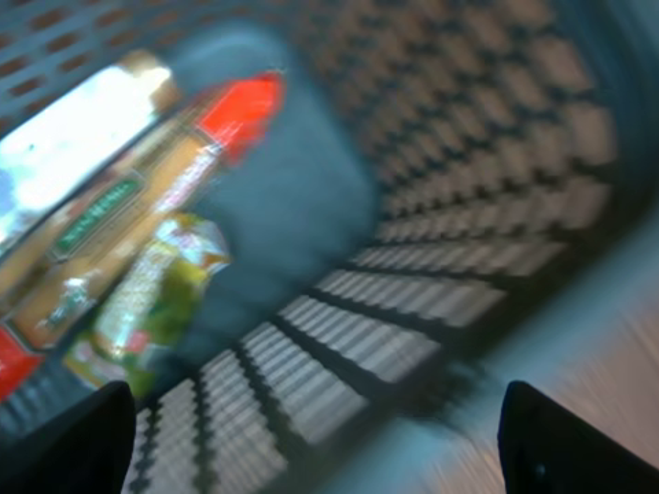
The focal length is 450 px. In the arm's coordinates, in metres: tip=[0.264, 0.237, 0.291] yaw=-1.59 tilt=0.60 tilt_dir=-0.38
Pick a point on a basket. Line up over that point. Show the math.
Basket: pixel (451, 176)
Where the gripper would land: (230, 322)
Gap right in the image ~ 0.140 m
Gap up in the image ~ 0.104 m
Image right, in the arm's axes = (cos(yaw), sin(yaw)) = (cos(-1.59), sin(-1.59)) = (-0.019, -1.000)
Image up, in the arm's axes = (-sin(yaw), cos(yaw)) = (1.000, -0.019)
Move = gap right * image right + gap up * image up = 0.140 * (-0.019, -1.000) + 0.104 * (1.000, -0.019) = (0.101, -0.142) m
New position = tip + move = (0.264, 0.237) + (0.101, -0.142) = (0.365, 0.095) m
Distance to move = sqrt(0.101**2 + (-0.142)**2) = 0.174 m
Lined up to begin with (within 0.02 m)? 0.174 >= 0.02, so no
